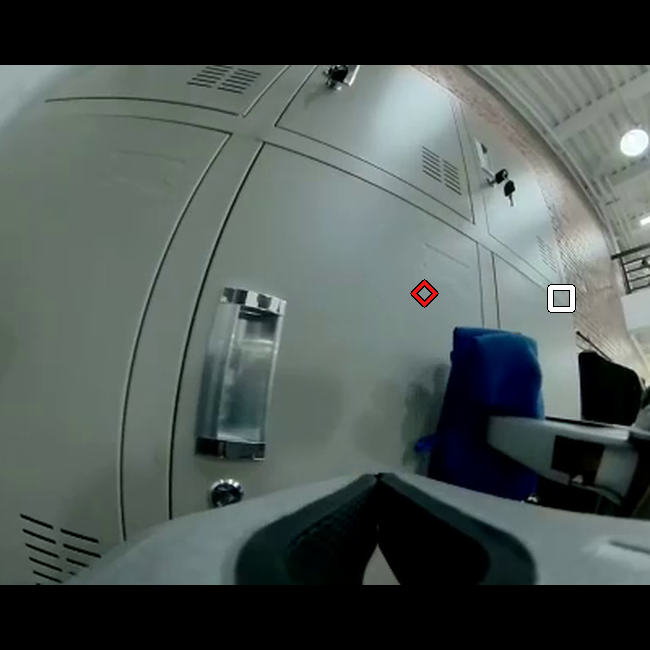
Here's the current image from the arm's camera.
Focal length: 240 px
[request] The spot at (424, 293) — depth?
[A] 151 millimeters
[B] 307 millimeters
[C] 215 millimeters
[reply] C
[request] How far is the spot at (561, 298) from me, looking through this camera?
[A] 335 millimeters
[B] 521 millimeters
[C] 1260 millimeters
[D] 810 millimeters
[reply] A
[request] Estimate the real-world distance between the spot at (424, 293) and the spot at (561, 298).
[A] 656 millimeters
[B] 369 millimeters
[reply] B
